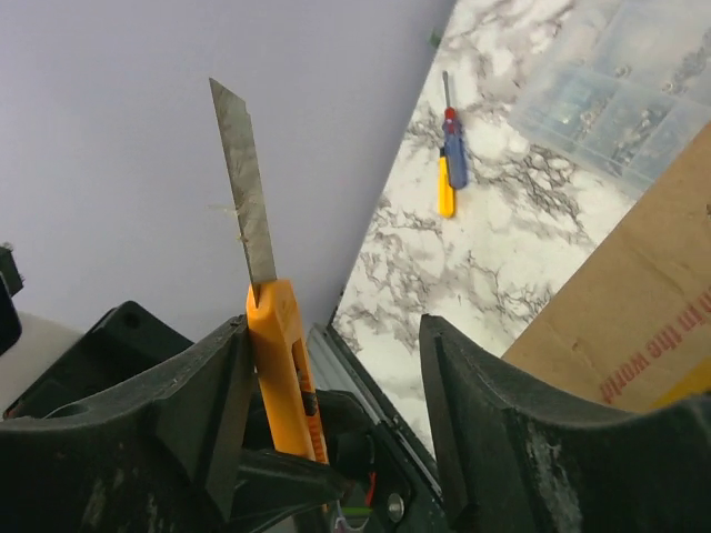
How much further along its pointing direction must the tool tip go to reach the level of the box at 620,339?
22 mm
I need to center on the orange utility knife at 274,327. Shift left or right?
left
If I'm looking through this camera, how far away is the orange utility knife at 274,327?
133 mm
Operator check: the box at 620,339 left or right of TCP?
right
